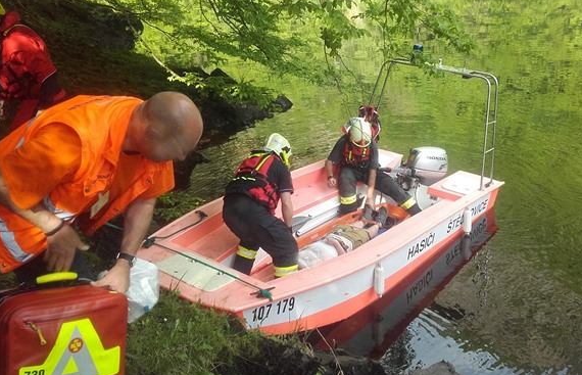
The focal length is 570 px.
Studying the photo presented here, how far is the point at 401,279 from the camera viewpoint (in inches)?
238

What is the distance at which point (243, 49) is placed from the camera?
6.08m

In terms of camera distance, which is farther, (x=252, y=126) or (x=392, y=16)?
(x=252, y=126)

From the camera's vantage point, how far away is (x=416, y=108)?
13.1 metres

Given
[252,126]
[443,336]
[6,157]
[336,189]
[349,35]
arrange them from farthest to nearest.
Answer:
[252,126] → [336,189] → [443,336] → [349,35] → [6,157]

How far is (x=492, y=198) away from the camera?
7.67m

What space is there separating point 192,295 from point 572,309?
3998 millimetres

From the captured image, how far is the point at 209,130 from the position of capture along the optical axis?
11.7 meters

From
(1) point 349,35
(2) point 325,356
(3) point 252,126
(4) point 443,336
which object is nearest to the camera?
(2) point 325,356

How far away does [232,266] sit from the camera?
5534mm

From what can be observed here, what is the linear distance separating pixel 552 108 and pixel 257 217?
9.83 metres

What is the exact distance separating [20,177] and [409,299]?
490 cm

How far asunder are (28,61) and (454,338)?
4.41m

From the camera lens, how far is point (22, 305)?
1956 mm

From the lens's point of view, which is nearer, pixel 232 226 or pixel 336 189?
pixel 232 226

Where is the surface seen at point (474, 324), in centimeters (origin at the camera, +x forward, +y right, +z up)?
(572, 184, -137)

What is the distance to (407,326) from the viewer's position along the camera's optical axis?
18.9 feet

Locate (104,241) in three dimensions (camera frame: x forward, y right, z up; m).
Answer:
(5.23, -1.69, -0.49)

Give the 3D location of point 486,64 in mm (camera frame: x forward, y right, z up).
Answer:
(15829, 5436, 3406)

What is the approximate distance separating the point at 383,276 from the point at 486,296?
1584 millimetres

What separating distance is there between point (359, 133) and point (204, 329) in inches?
147

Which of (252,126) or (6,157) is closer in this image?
(6,157)

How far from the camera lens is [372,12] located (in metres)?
5.22
